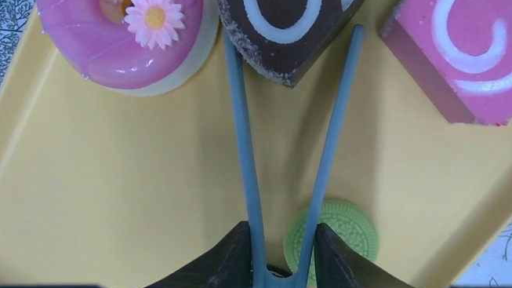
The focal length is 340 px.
If a robot asked for the leftmost of the brown swirl pastry at [286, 29] and the pink roll slice at [491, 52] picked the brown swirl pastry at [286, 29], did it make a mistake?
no
To move the pink doughnut at [129, 36] onto the spot of the brown swirl pastry at [286, 29] by the shortest path, which way does it go in the image, right or left?
right
If the image were mistakenly rotated 180 degrees, which side of centre would the pink doughnut at [129, 36] land on, right or left?
right
If the pink roll slice at [491, 52] were slid straight up to the top edge of the photo, would it still be in the left half?
no
